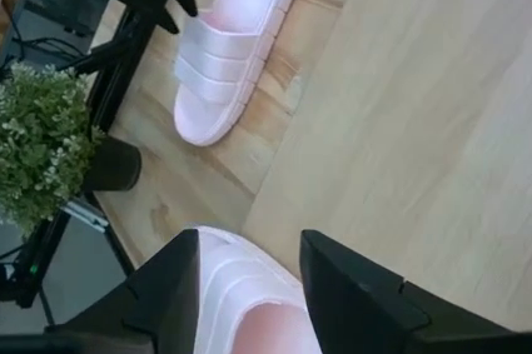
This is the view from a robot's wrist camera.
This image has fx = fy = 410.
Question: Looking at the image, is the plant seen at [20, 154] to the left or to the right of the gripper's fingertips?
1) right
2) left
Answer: 2

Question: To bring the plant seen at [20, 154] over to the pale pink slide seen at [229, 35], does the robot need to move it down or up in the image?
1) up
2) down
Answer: 1

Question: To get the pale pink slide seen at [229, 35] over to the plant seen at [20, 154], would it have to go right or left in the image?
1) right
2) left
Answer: 2

